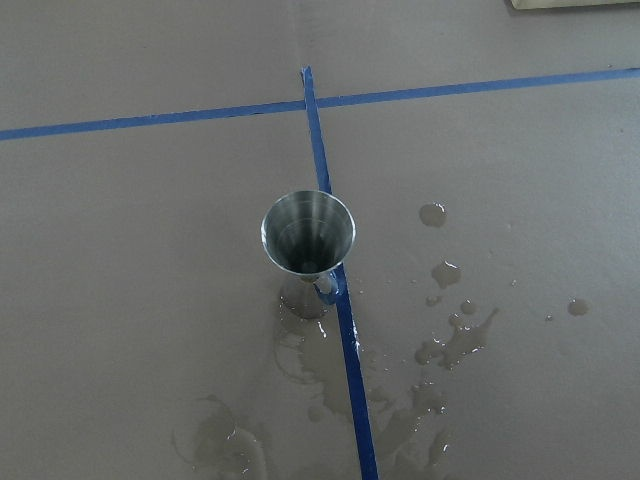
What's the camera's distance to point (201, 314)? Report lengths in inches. 13.2 in
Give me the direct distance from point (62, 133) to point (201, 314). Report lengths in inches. 8.0 in
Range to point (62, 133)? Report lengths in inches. 15.4 in
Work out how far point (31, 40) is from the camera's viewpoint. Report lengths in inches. 16.8 in
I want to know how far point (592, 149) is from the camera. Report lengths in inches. 15.6 in
